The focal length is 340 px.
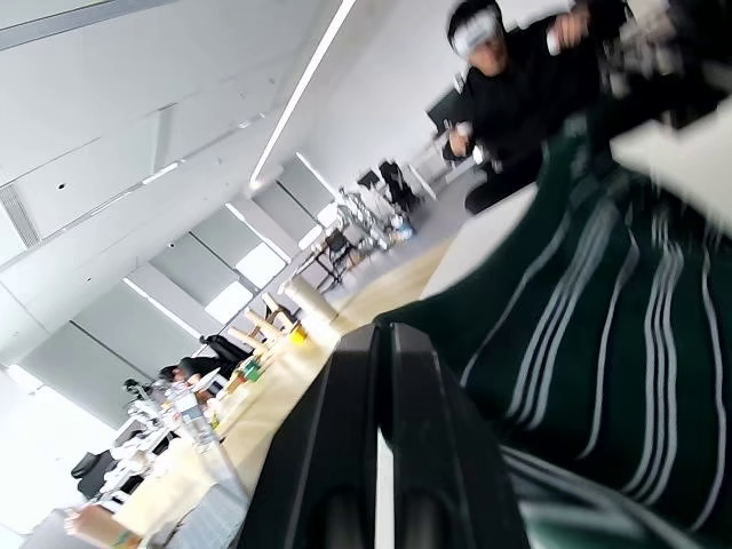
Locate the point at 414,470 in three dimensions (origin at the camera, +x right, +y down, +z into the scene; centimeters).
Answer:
(0.6, 2.7, 5.5)

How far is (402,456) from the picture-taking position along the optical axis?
57 mm

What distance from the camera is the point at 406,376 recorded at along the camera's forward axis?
7.0 cm

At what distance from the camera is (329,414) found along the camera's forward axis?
0.214 feet

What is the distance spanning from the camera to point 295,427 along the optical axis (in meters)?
0.064

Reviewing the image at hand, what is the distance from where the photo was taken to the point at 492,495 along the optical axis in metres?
0.050

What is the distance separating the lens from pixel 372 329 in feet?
0.300

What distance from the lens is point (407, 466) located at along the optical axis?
0.183 ft

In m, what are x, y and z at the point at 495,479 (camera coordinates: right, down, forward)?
(0.018, 0.027, 0.053)

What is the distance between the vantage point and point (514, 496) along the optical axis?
0.166 ft

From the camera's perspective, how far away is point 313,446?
60 millimetres

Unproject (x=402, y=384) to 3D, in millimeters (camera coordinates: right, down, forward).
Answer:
(6, 17, 68)
